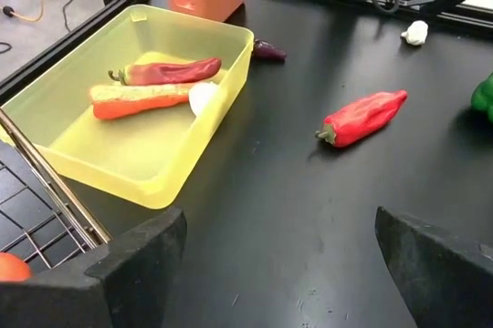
> Alignment to the carrot seen at (135, 103), two components please: lateral and vertical.
Left by 15.8 cm; up by 0.6 cm.
> Along the approach axis only, how far from the fingertips to the carrot seen at (135, 103)?
26.6 cm.
> What's the along-axis gap between the gripper tips and the chili seen at (167, 70)?
30.5 cm.
> to reach the chili seen at (167, 70) do the jaws go right? Answer yes or no.
No.
> In the wrist cam view, is the chili seen at (167, 70) up or down from where the gripper points, and by how much?
Up by 4.3 cm.
